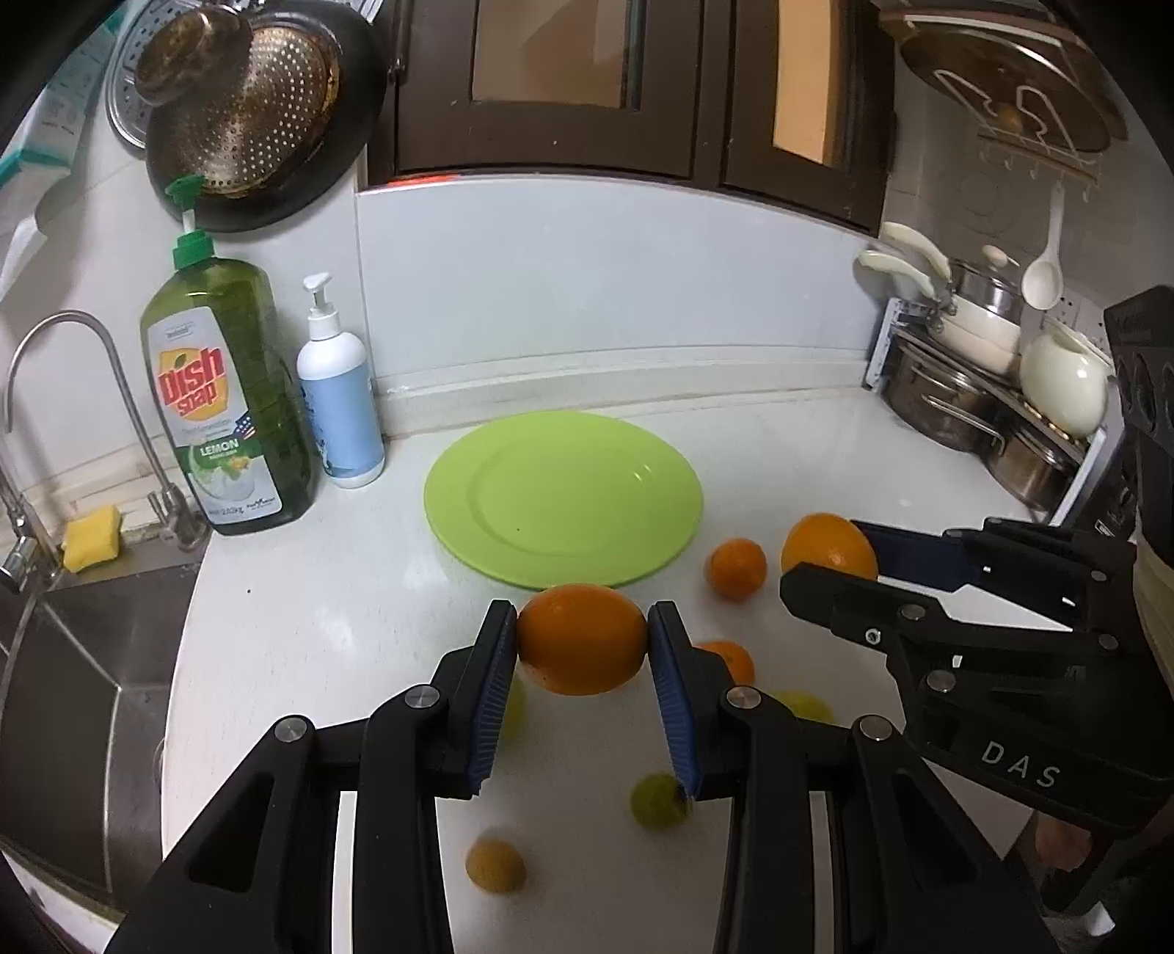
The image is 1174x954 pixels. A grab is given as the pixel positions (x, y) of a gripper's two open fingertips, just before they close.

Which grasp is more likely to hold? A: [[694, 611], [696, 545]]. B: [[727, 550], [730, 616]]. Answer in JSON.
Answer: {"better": "B", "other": "slips"}

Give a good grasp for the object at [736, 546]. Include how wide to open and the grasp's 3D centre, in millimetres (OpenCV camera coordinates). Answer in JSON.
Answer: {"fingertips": [[680, 574], [781, 585]], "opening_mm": 75, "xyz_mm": [105, 57, 298]}

